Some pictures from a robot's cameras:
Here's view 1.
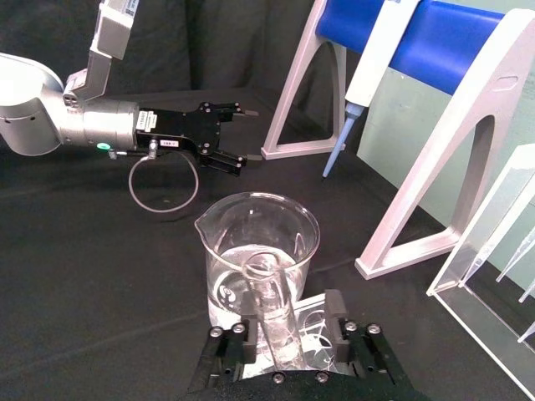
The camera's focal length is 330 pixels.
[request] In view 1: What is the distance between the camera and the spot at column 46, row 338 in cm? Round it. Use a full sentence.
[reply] Along the camera's viewing axis, the spot at column 46, row 338 is 29 centimeters out.
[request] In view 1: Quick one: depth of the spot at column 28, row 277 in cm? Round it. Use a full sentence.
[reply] The distance between the camera and the spot at column 28, row 277 comes out to 34 centimeters.
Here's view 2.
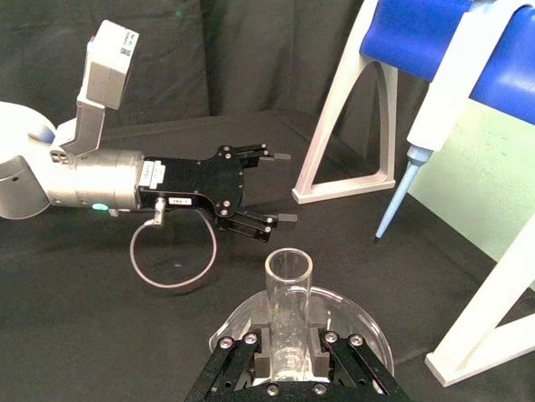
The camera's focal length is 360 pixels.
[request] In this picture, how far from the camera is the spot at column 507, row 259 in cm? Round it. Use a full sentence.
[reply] The distance between the lens and the spot at column 507, row 259 is 26 centimeters.
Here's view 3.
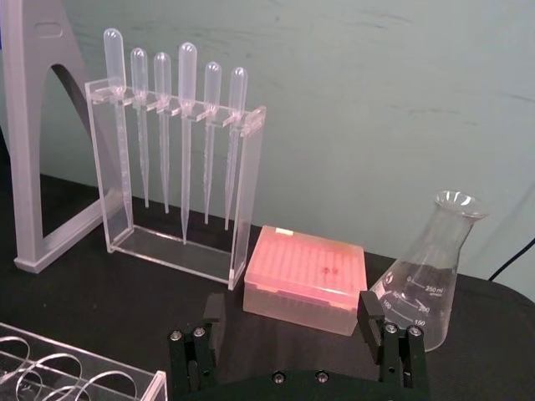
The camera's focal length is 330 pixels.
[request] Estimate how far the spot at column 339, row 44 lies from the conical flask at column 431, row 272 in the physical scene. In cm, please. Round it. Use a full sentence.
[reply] The distance separating the conical flask at column 431, row 272 and the spot at column 339, row 44 is roughly 46 centimeters.
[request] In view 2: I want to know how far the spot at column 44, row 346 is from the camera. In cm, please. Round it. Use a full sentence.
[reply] Seen from the camera, the spot at column 44, row 346 lies at a depth of 31 centimeters.
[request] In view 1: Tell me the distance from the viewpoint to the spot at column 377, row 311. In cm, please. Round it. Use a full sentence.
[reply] From the lens, the spot at column 377, row 311 is about 35 centimeters away.
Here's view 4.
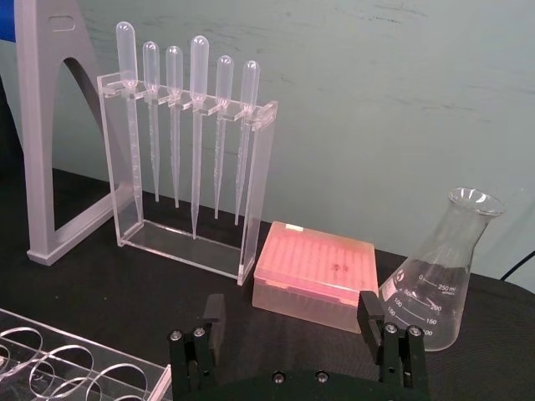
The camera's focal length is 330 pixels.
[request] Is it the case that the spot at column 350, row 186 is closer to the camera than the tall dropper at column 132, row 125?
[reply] no
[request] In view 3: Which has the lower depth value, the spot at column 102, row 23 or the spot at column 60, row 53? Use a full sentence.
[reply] Weighing the spot at column 102, row 23 against the spot at column 60, row 53 for camera distance, the nearer is the spot at column 60, row 53.
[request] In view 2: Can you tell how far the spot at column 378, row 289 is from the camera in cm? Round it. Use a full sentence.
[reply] The distance between the lens and the spot at column 378, row 289 is 40 centimeters.
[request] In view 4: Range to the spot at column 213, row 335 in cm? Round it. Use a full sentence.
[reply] The spot at column 213, row 335 appears at a camera distance of 14 centimeters.
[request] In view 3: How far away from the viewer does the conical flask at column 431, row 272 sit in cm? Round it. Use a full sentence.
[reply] The conical flask at column 431, row 272 sits 29 centimeters from the camera.
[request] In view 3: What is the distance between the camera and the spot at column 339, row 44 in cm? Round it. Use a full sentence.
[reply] Along the camera's viewing axis, the spot at column 339, row 44 is 59 centimeters out.
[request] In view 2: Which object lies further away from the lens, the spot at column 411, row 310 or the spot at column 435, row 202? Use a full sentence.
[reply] Measured from the camera, the farther of the spot at column 411, row 310 and the spot at column 435, row 202 is the spot at column 435, row 202.
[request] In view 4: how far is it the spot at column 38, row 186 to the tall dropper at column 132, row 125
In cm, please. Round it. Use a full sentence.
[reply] From the spot at column 38, row 186 to the tall dropper at column 132, row 125 it is 11 centimeters.
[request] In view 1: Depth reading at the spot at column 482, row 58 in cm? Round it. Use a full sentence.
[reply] The spot at column 482, row 58 is at a depth of 26 centimeters.
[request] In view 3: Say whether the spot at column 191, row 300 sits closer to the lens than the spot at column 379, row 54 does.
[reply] yes
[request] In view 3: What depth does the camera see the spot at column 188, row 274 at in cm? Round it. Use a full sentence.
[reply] The distance between the camera and the spot at column 188, row 274 comes out to 36 centimeters.
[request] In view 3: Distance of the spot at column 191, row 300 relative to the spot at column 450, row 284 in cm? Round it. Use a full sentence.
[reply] The spot at column 450, row 284 and the spot at column 191, row 300 sit about 25 centimeters from each other.
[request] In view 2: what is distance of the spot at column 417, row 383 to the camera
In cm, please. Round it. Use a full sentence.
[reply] The distance from the camera to the spot at column 417, row 383 is 31 centimeters.
